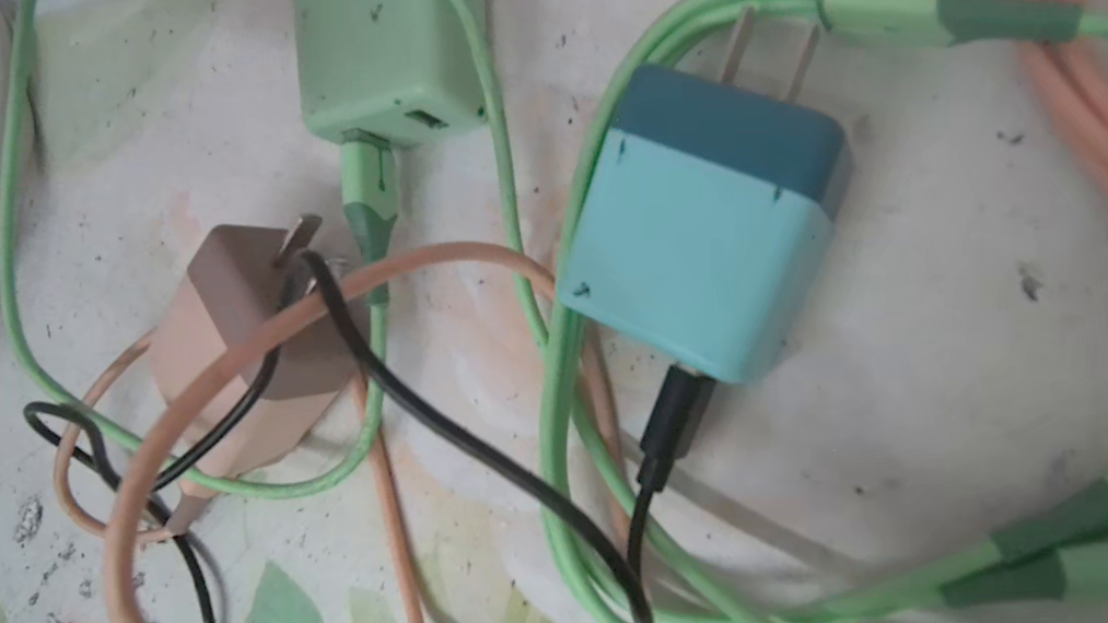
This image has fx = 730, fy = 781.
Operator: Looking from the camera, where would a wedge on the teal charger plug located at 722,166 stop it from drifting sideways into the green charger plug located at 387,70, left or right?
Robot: left
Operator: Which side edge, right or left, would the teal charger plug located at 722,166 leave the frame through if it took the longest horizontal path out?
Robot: left
